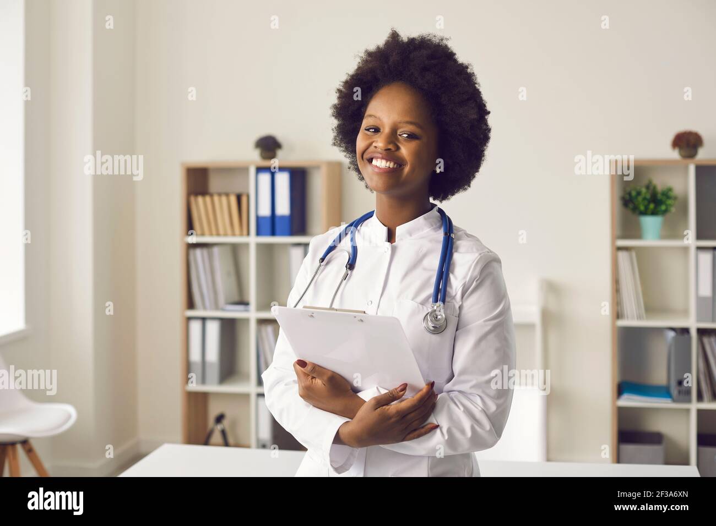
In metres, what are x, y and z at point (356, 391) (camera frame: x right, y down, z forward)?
(0.00, 0.21, 1.02)

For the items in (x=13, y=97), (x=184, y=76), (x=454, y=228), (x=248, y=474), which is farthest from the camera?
(x=184, y=76)

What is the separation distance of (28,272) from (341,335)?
2629 millimetres

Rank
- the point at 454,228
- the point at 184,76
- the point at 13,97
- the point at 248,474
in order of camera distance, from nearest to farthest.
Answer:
the point at 454,228 < the point at 248,474 < the point at 13,97 < the point at 184,76

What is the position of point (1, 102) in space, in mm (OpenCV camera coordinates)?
(-1685, -759, 2963)

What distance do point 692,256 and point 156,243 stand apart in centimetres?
280

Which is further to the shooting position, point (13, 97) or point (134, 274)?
point (134, 274)

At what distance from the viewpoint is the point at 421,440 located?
0.98 m

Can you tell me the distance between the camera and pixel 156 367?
11.8 feet

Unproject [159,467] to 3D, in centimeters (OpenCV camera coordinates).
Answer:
(-45, 47, 143)

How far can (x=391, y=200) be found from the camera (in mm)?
1134

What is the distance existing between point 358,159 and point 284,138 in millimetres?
2427

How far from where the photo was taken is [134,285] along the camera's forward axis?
3.61 meters

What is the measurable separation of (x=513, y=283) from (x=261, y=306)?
1334mm

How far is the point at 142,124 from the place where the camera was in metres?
3.57

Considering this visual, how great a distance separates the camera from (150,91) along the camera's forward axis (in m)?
3.55

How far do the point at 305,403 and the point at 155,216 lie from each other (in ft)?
9.16

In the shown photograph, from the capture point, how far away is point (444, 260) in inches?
41.6

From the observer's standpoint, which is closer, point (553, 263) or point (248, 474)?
point (248, 474)

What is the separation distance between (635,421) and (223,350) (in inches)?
86.4

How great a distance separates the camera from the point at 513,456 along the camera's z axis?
1.84 m

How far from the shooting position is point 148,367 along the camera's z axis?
11.9 ft

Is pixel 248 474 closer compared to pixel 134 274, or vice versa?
pixel 248 474
